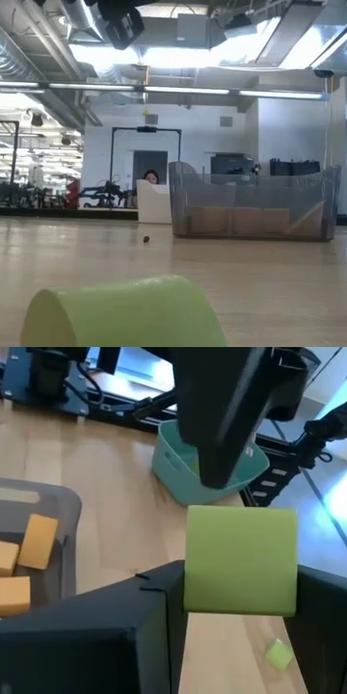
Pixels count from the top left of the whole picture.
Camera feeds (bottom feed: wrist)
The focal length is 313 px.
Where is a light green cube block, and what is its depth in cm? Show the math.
Position in the image: (241, 559)
Opposite edges: (185, 557), (297, 563)
Size in the image = √((297 − 185)² + (563 − 557)²) = 112 px
True size ≈ 3.5 cm
Distance from the camera = focal length × true size / size in the image = 313 × 3.5 / 112 = 9.8 cm
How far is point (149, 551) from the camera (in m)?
0.46
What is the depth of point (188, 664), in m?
0.38
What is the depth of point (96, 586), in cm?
38.9
